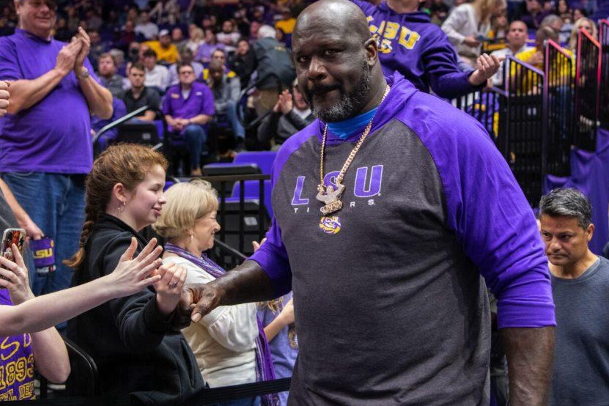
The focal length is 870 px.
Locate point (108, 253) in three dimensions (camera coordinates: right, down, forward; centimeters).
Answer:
(-66, 17, 300)

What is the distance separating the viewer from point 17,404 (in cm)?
270

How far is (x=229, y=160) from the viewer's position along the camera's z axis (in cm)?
1105

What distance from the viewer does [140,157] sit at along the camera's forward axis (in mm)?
3162

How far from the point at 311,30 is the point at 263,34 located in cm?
1116

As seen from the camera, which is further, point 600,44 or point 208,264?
point 600,44

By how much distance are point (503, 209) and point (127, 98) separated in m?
10.00

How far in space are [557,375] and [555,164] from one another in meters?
3.88

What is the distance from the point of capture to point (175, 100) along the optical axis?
11.3 metres

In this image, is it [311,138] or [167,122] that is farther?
[167,122]

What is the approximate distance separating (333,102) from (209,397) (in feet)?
4.94

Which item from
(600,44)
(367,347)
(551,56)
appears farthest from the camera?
(600,44)

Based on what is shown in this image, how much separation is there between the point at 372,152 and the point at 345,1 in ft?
1.27

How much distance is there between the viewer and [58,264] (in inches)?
188

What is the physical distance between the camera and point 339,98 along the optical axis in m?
2.14

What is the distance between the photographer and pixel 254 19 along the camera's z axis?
2125 centimetres

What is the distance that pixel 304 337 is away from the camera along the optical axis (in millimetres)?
2125

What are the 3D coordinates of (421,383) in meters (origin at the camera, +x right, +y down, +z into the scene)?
(0.26, 0.40, 1.94)

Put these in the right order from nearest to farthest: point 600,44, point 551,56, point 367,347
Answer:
point 367,347 → point 551,56 → point 600,44

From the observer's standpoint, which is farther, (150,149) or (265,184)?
(265,184)

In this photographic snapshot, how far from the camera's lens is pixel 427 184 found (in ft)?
6.59

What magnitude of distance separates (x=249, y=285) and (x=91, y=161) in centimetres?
282

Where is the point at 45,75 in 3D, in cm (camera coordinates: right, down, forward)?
(-135, -67, 463)
